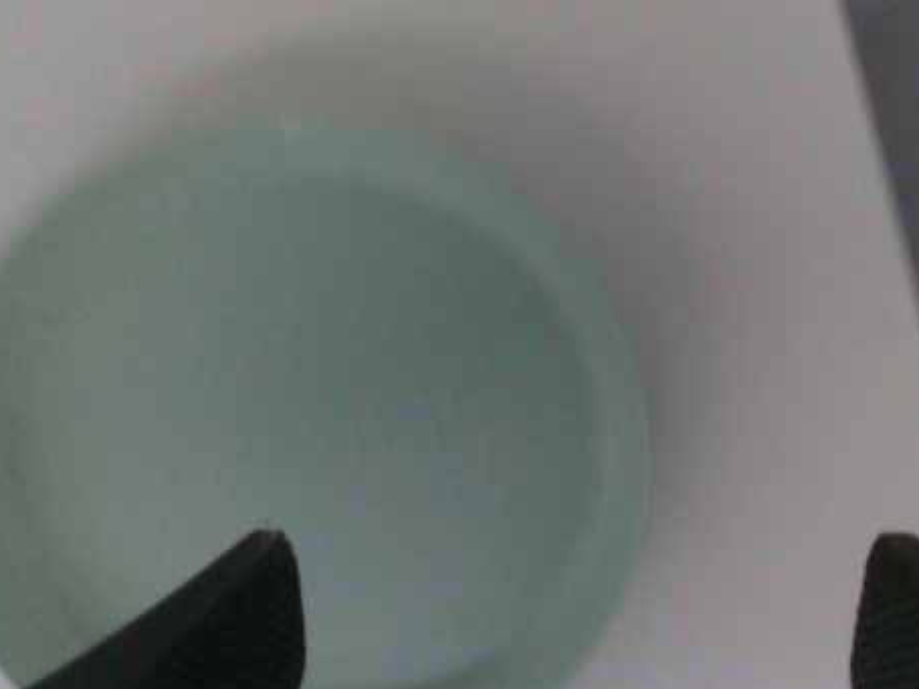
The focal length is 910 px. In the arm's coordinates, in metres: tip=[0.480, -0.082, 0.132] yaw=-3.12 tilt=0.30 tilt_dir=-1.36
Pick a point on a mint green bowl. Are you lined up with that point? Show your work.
Mint green bowl: pixel (285, 405)
Where the gripper would land: (580, 447)
Error right in the image ≈ -0.083 m
Error up in the image ≈ 0.012 m
Image right, in the arm's axes = (cos(yaw), sin(yaw)) = (cos(-3.12), sin(-3.12)) = (-1.000, -0.022)
Image up, in the arm's axes = (-sin(yaw), cos(yaw)) = (0.022, -1.000)
Move = error right × image right + error up × image up = -0.083 × (-1.000, -0.022) + 0.012 × (0.022, -1.000) = (0.083, -0.010) m
Target = tip + move = (0.480, -0.082) + (0.083, -0.010) = (0.563, -0.092) m
Length of the move = √(0.083² + (-0.010)²) = 0.084 m
Lined up (within 0.02 m)? 0.084 ≥ 0.02, so no
